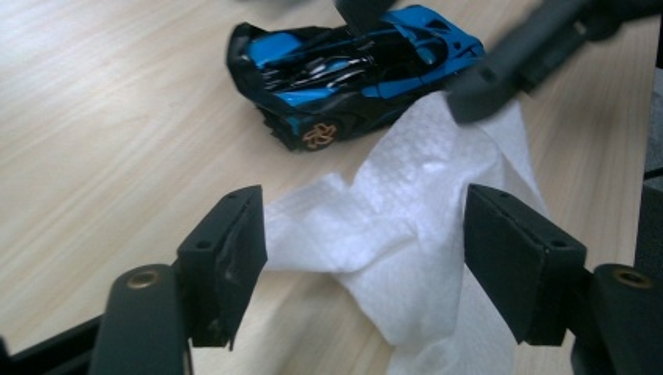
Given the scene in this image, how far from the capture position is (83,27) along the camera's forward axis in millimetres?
214

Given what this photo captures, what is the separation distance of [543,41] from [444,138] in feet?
0.117

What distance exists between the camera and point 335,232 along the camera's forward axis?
0.119 meters

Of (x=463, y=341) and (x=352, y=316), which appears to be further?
(x=352, y=316)

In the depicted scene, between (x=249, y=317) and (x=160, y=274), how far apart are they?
0.071 m

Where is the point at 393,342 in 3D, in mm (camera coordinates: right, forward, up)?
(22, 120, -55)

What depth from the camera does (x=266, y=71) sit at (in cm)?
16.1

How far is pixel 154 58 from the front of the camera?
20.3 centimetres

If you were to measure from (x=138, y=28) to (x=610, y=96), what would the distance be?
30.7 cm

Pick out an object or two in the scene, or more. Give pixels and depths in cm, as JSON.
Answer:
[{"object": "crumpled white wipe", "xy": [407, 235], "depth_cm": 10.2}]

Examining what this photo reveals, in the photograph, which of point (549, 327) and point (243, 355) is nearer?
point (549, 327)

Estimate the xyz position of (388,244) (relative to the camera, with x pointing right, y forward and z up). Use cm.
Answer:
(1.8, 10.6, -1.8)

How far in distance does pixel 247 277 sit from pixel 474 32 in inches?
9.50

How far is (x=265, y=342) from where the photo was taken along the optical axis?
12.5cm

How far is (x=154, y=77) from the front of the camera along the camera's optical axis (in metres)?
0.194

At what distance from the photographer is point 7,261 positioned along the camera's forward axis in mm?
133

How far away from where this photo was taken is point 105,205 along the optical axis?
0.149m

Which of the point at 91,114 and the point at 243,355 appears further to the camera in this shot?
the point at 91,114
